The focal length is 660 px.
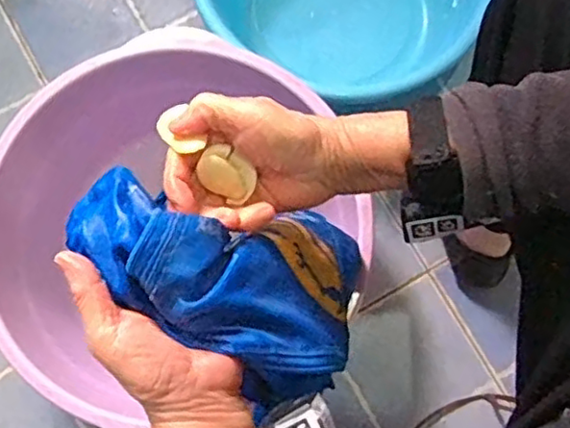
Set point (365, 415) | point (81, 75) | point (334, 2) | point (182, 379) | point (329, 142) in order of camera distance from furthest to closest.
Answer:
point (334, 2) → point (365, 415) → point (81, 75) → point (329, 142) → point (182, 379)

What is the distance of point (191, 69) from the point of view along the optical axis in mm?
700

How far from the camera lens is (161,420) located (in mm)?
347

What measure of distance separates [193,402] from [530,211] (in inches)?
8.70

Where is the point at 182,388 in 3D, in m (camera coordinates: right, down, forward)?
(-0.055, 0.093, 0.348)

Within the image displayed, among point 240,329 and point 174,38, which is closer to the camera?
point 240,329

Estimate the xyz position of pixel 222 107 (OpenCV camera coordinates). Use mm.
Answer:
(-36, -62, 383)

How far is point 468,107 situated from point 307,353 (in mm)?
171

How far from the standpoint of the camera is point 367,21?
0.86 meters

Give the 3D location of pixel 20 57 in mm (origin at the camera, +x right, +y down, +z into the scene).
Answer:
(-341, -202, 855)

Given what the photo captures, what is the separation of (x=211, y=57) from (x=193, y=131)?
317 mm

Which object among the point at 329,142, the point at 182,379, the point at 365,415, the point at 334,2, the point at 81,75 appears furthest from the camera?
the point at 334,2

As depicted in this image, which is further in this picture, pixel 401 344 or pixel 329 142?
pixel 401 344

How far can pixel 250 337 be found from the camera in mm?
370

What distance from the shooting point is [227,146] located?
1.323 ft

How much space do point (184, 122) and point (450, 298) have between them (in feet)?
1.62

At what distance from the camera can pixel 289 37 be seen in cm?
85.2

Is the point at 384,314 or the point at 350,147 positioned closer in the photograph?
the point at 350,147

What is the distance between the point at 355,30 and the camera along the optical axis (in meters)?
0.86

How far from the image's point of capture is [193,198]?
0.40 m

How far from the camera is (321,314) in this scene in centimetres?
44.0

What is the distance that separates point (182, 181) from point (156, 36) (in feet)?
1.14

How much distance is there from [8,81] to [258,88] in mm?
359
